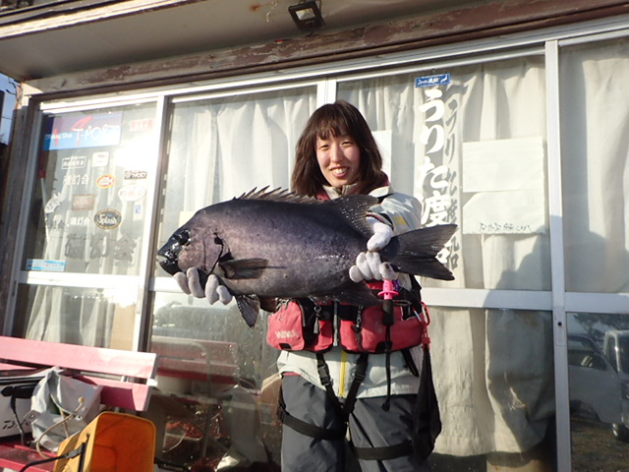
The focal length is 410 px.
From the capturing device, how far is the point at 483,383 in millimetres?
3252

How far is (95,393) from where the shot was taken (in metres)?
3.26

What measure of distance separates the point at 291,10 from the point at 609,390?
3964mm

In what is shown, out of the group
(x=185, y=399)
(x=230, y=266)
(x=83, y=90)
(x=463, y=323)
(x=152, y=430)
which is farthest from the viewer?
(x=83, y=90)

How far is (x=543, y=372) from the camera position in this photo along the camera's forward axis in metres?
3.10

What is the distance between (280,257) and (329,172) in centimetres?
58

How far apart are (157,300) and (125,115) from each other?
225 centimetres

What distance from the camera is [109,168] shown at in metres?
4.79

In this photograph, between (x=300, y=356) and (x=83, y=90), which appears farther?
(x=83, y=90)

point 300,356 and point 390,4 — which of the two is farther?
point 390,4

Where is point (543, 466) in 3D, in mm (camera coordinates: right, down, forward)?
(1719, 1734, 3047)

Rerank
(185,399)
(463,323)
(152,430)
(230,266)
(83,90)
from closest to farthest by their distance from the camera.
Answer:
(230,266), (152,430), (463,323), (185,399), (83,90)

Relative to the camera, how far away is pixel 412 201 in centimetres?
206

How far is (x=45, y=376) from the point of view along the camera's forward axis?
318 centimetres

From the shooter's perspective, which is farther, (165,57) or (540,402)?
(165,57)

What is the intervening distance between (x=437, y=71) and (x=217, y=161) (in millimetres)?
2395

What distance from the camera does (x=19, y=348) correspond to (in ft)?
13.2

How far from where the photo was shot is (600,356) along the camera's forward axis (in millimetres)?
2955

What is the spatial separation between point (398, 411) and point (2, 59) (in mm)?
5745

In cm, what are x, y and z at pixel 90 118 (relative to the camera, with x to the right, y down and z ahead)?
(-275, -144, 498)

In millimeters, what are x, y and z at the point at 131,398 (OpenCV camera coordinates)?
(-1527, 1355, 3373)

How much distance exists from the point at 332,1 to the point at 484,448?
392 cm

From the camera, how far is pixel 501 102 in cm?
352
